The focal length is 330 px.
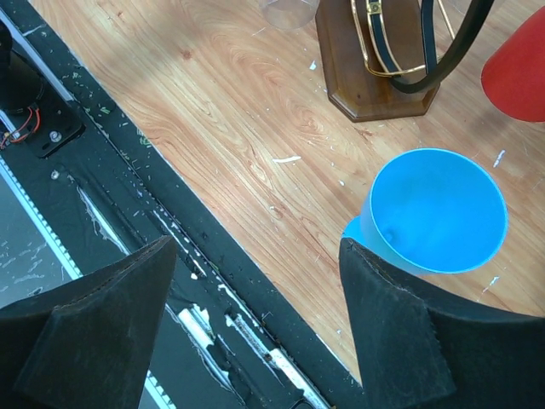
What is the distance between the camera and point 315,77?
0.431 meters

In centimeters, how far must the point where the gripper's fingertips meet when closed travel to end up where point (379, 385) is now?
7.4

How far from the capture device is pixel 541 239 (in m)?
0.359

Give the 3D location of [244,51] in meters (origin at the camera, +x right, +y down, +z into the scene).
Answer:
(-0.034, -0.205, 0.449)

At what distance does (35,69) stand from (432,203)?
53.7cm

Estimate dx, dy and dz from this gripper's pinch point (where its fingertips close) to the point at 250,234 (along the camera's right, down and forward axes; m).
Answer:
(-0.016, 0.018, 0.231)

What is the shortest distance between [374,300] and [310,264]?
270 mm

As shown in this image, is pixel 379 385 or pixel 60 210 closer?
pixel 379 385

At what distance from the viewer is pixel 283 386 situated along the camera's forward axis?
1.101 feet

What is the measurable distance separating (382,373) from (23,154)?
49.3cm

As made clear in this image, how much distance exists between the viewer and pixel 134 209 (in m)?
0.397

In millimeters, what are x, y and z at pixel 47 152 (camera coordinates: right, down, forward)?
(-283, -62, 416)

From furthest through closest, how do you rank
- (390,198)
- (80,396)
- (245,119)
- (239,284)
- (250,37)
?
(250,37) > (245,119) > (239,284) > (390,198) > (80,396)

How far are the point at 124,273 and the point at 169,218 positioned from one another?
0.303m

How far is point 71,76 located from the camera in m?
0.469

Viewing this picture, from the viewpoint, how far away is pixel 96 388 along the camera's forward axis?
0.083m

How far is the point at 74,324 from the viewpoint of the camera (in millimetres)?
73

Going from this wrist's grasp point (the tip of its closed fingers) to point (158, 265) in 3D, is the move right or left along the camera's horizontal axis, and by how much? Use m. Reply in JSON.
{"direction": "left", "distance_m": 0.037}

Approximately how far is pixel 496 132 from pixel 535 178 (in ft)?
0.223

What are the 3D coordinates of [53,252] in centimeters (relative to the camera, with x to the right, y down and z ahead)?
(-25.5, 5.9, 38.6)

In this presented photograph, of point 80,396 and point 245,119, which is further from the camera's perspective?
point 245,119

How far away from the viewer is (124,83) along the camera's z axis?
1.467 feet

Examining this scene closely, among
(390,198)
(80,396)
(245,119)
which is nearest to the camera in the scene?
(80,396)

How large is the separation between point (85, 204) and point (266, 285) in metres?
0.239

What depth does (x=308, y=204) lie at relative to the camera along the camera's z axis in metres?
0.386

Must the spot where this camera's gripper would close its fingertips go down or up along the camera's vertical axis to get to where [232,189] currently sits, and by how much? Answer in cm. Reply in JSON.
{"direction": "up", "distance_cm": 3.4}

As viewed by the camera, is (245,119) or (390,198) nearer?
(390,198)
